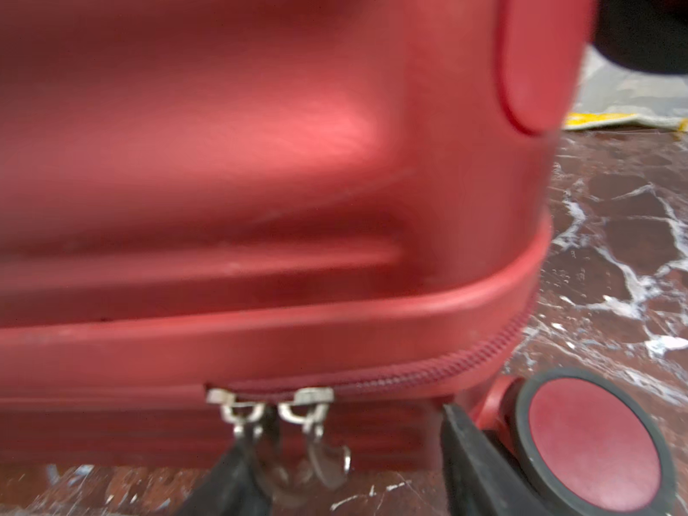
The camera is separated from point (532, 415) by 12.1 centimeters.
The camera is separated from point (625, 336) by 18.7 centimeters.
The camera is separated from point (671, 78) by 42.3 centimeters.
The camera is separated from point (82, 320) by 7.5 centimeters.
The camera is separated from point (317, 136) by 5.2 centimeters.
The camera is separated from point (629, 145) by 38.1 centimeters.
